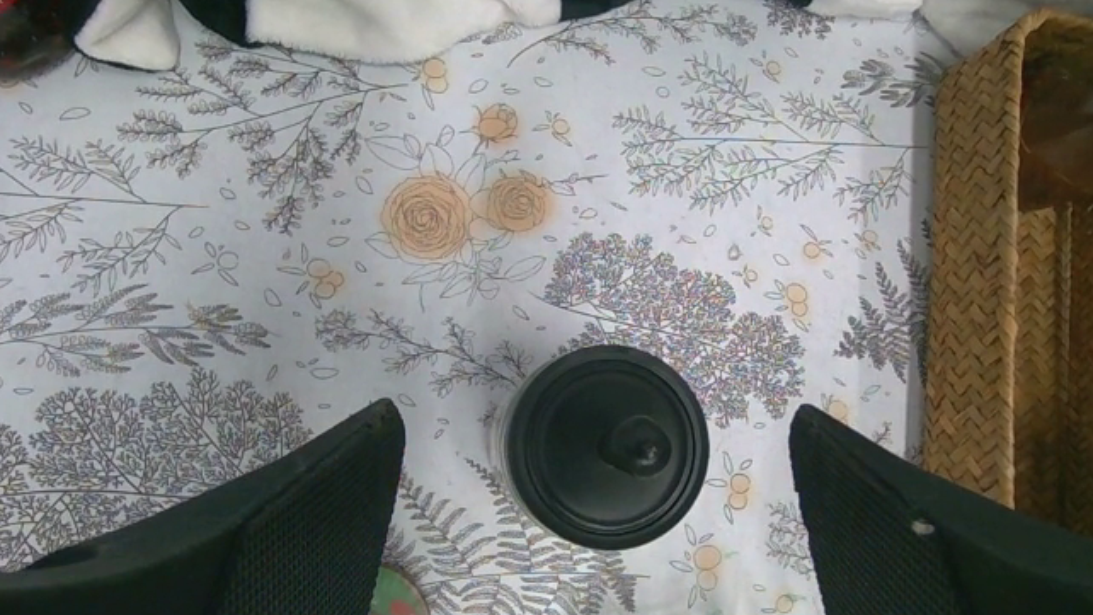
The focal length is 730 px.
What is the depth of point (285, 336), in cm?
30.8
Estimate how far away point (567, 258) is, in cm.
33.8
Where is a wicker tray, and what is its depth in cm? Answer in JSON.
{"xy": [1054, 278], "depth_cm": 39.0}
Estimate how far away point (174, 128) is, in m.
0.311
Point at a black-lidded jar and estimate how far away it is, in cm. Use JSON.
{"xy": [588, 440], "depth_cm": 21.5}
